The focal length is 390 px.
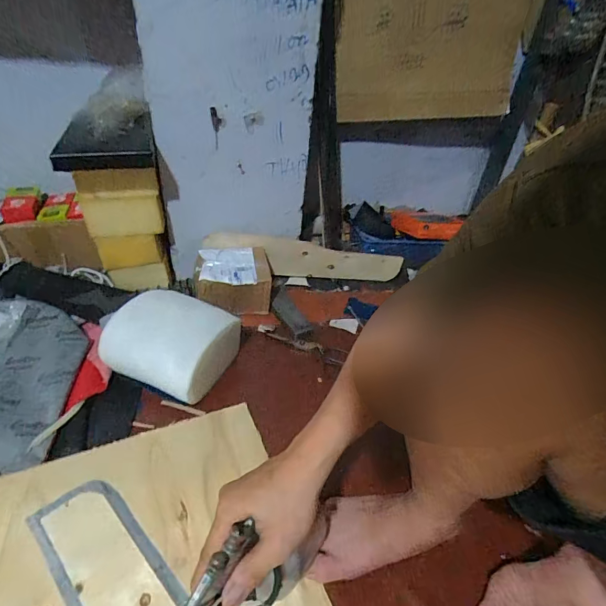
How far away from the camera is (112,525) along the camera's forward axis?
0.535 meters

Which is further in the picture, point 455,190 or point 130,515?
point 455,190

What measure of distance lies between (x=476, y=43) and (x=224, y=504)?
1.240 meters

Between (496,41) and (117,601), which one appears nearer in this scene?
(117,601)

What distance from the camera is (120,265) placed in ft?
2.945

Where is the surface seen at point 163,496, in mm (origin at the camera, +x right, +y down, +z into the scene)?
(-204, 284, 571)

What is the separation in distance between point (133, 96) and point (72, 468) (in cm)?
79.3

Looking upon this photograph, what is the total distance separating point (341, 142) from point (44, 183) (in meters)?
0.797

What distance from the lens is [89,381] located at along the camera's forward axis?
2.300 ft

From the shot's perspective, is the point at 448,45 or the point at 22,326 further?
the point at 448,45

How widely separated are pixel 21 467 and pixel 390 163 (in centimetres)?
113.8

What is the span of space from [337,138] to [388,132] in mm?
180

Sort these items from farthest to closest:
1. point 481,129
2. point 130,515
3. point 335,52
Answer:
point 481,129 → point 335,52 → point 130,515

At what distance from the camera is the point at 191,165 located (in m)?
0.842

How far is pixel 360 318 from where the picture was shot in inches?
36.75

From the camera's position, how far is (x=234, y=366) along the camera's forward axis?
0.813 m

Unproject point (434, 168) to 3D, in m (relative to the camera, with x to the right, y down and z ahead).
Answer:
(0.421, -0.429, 1.246)

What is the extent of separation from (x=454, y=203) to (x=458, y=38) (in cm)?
46.4

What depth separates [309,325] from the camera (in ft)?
2.926

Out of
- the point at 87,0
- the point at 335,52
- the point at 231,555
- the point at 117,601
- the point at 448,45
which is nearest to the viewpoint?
the point at 231,555

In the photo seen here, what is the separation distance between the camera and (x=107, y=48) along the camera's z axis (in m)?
0.783

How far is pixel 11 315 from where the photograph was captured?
796 millimetres

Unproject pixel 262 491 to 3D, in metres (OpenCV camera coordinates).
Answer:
(-0.036, 0.169, 0.349)
